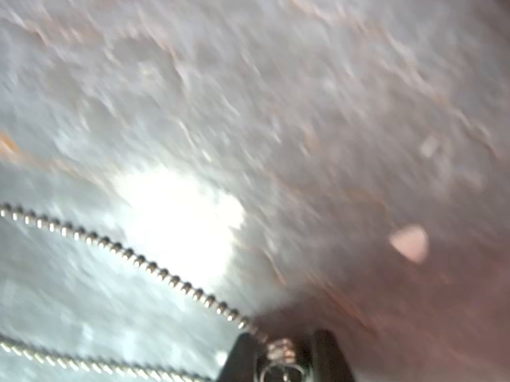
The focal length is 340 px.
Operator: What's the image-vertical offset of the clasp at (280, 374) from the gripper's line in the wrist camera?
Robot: About 0.005 meters down.
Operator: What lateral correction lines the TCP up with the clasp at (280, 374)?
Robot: About 0.001 meters to the left, I think.
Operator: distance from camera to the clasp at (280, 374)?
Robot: About 0.096 meters.
